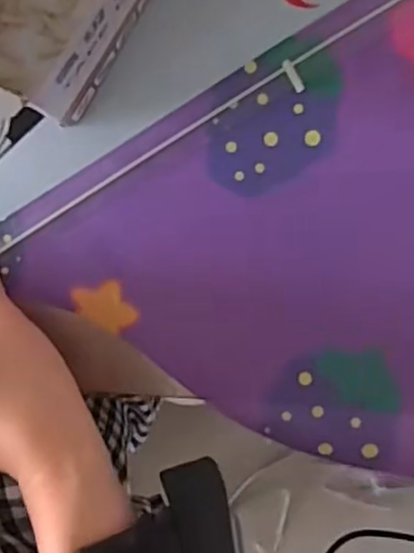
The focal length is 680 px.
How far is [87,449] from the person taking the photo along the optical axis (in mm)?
297

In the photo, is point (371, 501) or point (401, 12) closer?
point (401, 12)

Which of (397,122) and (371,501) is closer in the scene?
(397,122)

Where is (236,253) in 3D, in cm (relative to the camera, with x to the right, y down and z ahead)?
(1.5, -1.2, 36.3)

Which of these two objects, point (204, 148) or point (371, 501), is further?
point (371, 501)

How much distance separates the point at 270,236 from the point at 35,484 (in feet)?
0.556

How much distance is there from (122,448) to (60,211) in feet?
0.654

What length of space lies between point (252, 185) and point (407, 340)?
115 millimetres

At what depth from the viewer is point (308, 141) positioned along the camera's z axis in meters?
0.357

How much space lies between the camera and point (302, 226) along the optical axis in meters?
0.364

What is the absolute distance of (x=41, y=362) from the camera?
30.0 centimetres

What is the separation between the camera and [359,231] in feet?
1.198

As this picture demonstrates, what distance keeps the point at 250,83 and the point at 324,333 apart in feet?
0.449

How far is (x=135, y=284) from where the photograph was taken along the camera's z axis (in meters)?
0.362

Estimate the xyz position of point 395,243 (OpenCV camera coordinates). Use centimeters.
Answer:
(9.8, -1.8, 36.5)

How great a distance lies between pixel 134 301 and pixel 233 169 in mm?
87

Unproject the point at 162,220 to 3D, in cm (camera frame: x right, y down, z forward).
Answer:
(-2.4, -3.0, 35.9)

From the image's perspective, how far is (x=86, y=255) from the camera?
0.361 metres

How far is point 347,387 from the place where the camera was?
37.2 cm

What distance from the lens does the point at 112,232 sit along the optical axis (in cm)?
35.9

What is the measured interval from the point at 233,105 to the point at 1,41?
0.408 ft
